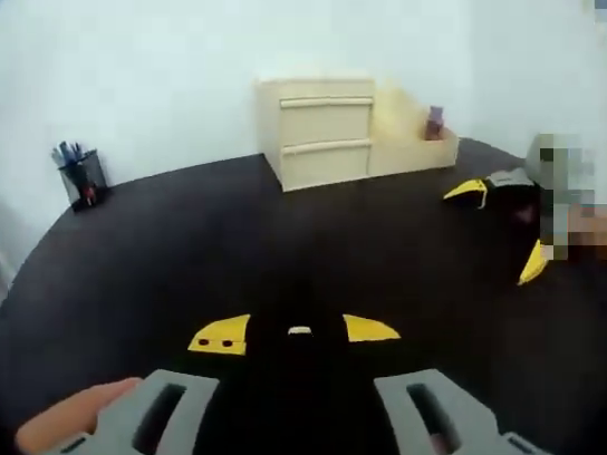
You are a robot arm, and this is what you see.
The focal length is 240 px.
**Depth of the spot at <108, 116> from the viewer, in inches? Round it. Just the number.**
12

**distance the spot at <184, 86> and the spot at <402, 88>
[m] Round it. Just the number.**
0.51

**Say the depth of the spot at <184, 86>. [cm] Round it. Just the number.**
35

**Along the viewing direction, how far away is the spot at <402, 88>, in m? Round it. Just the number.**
0.49

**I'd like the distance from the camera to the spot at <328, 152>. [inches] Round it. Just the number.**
12

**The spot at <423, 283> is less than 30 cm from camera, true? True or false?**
True.

